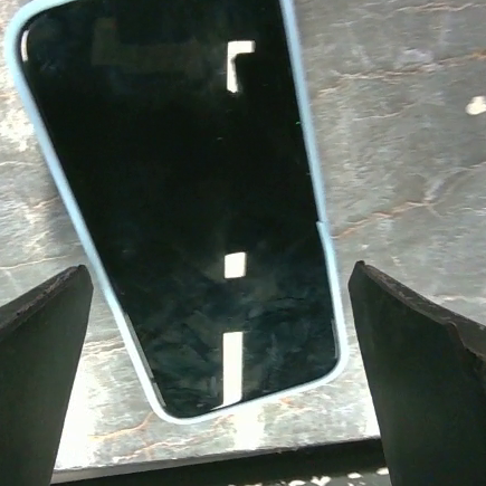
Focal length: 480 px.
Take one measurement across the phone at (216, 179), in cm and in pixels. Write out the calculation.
Real size ≈ 8.0 cm
Edge pixels: (73, 223), (315, 150)
Size in pixels = √((315 - 73)² + (223 - 150)²) = 253 px
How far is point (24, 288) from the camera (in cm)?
16.3
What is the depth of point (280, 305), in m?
0.177
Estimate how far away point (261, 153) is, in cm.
15.1
